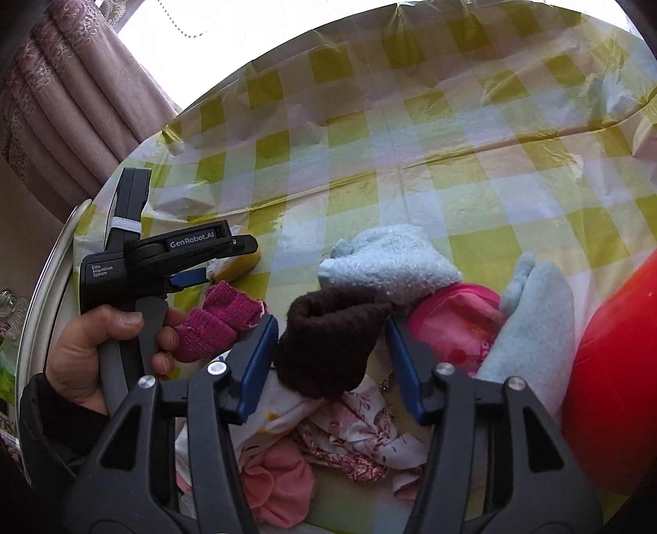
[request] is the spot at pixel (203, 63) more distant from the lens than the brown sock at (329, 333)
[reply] yes
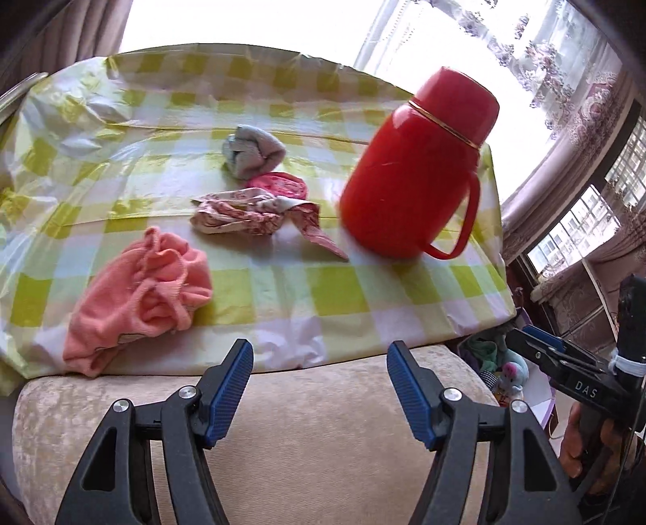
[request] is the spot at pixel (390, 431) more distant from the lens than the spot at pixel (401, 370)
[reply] yes
